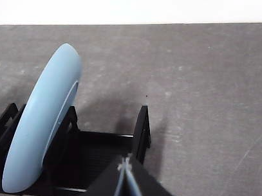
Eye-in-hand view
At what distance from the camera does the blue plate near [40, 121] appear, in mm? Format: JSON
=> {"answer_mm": 289}
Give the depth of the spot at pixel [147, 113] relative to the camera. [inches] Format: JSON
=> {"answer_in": 16.1}
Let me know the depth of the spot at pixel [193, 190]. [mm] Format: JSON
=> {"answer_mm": 383}
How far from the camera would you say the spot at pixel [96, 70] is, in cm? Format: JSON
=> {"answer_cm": 62.5}
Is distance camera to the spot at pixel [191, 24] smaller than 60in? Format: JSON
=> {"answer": true}
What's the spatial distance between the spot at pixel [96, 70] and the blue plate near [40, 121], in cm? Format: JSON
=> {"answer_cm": 34.7}
